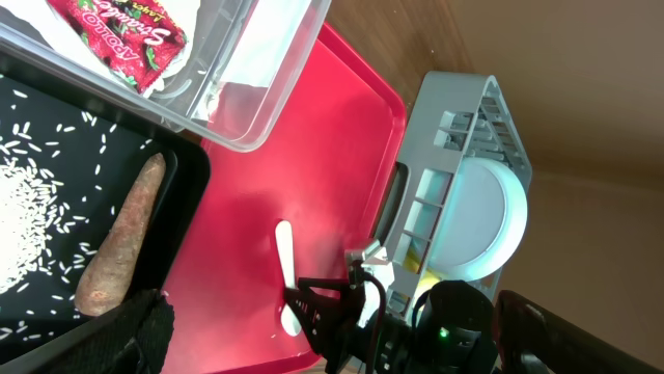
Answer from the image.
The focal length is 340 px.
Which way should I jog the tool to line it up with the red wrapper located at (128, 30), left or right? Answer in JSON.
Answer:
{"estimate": "left"}
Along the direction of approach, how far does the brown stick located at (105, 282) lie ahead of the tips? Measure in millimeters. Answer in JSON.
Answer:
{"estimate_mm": 112}
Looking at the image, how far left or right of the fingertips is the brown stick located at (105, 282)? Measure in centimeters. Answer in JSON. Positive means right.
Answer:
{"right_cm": -16.1}
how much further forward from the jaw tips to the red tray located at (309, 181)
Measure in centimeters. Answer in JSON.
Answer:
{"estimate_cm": 29.6}
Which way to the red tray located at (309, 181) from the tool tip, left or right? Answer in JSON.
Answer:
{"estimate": "left"}
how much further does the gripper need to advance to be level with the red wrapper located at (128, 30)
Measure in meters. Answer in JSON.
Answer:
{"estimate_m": 0.166}
